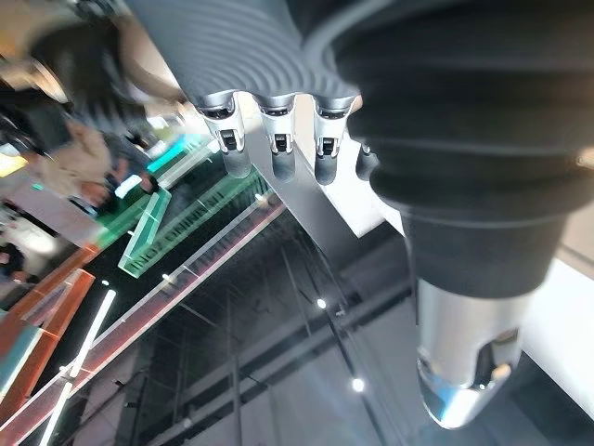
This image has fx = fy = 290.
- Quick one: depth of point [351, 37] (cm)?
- The camera is 6.3 cm from point [351, 37].
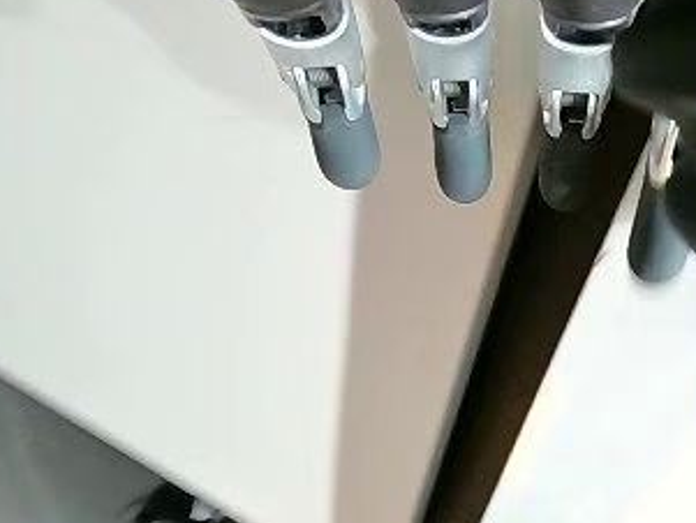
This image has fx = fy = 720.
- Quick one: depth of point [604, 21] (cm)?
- The camera is 12.6 cm from point [604, 21].
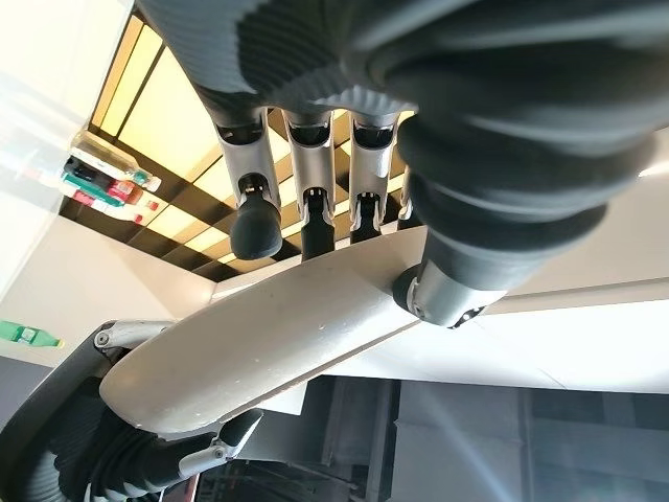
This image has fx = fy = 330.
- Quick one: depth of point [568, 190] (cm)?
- The camera is 5.4 cm from point [568, 190].
